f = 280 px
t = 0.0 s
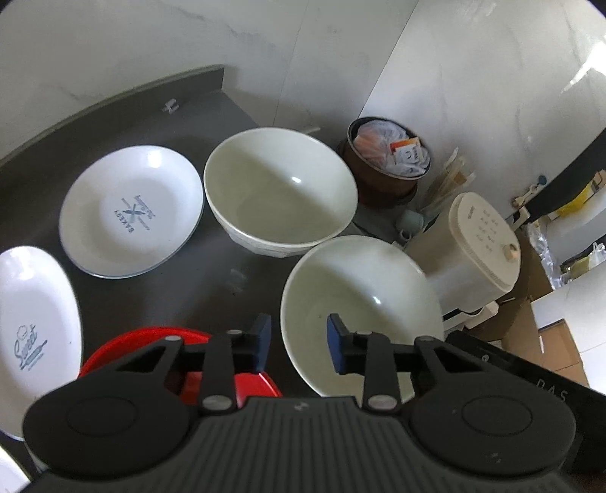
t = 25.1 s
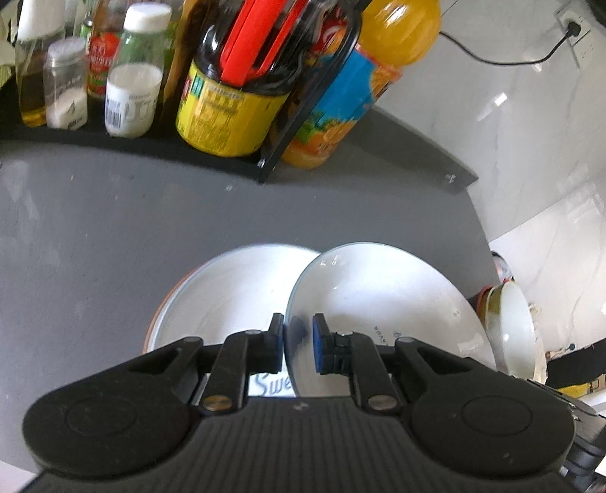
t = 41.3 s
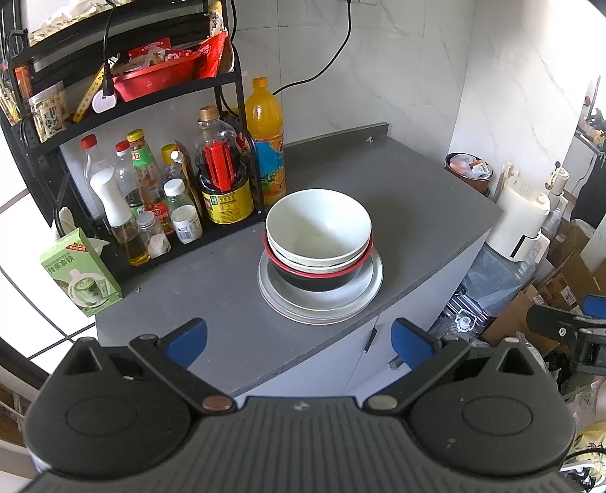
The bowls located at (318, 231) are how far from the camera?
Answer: The camera is separated from the bowls located at (318, 231) by 18.9 inches.
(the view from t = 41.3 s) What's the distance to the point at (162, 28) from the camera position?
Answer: The point at (162, 28) is at a depth of 15.1 inches.
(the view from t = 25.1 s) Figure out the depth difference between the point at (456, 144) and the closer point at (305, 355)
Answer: With the point at (305, 355) set to zero depth, the point at (456, 144) sits at 15.9 inches.
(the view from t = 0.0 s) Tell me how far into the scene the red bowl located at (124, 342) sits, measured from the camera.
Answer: The camera depth at the red bowl located at (124, 342) is 6.5 inches.
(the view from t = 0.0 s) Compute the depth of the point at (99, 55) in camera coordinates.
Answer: The camera depth at the point at (99, 55) is 9.3 inches.
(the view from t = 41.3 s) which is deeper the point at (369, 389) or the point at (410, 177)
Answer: Measured from the camera, the farther of the point at (369, 389) and the point at (410, 177) is the point at (369, 389).
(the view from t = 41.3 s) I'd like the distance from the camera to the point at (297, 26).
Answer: The point at (297, 26) is at a depth of 21.3 inches.
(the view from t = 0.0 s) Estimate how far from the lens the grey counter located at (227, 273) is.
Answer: By my estimate, the grey counter located at (227, 273) is 11.5 inches from the camera.
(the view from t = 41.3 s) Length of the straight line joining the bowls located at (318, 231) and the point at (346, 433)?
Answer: The actual distance between the bowls located at (318, 231) and the point at (346, 433) is close to 17.3 inches.
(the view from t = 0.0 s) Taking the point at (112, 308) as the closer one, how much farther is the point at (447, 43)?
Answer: Seen from the camera, the point at (447, 43) lies further off than the point at (112, 308) by about 11.3 inches.
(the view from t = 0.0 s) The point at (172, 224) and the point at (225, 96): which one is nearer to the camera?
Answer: Between the point at (172, 224) and the point at (225, 96), the lens is nearest to the point at (172, 224).
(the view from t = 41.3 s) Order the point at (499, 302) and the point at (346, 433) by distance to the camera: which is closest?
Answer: Weighing the point at (499, 302) against the point at (346, 433) for camera distance, the nearer is the point at (346, 433).
